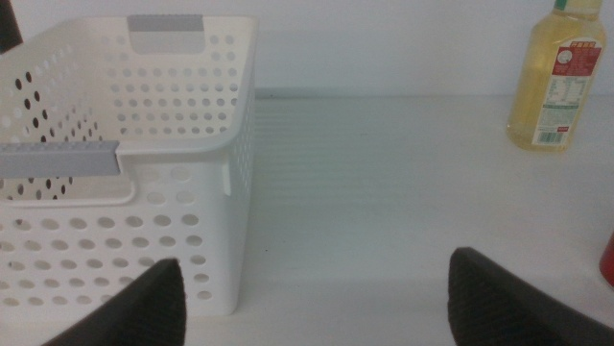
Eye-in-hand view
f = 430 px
Q1. If a loop walks image rows from top to bottom, which of the yellow-liquid bottle near (558, 82) or the white perforated dustbin does it hit first?
A1. The yellow-liquid bottle.

Q2. If the yellow-liquid bottle near (558, 82) is handed over to where the white perforated dustbin sits, which way does it travel in the image, left or right?
A2. Left.

Q3. Scanning the photo from right to left, which object comes up first: the yellow-liquid bottle near (558, 82) or the white perforated dustbin?
A3. The yellow-liquid bottle.

Q4. With focus locked on the white perforated dustbin, does the yellow-liquid bottle near (558, 82) sit in front of the focus or behind the focus?
A4. Behind the focus.

Q5. With y measured downward from the top of the image, whose center has the lower y number, the yellow-liquid bottle near (558, 82) or the white perforated dustbin?
A5. The yellow-liquid bottle.

Q6. With view-space z negative in front of the camera, would the white perforated dustbin or the yellow-liquid bottle near (558, 82) have a z of greater magnitude? Answer the white perforated dustbin or the yellow-liquid bottle near (558, 82).
A6. The yellow-liquid bottle.

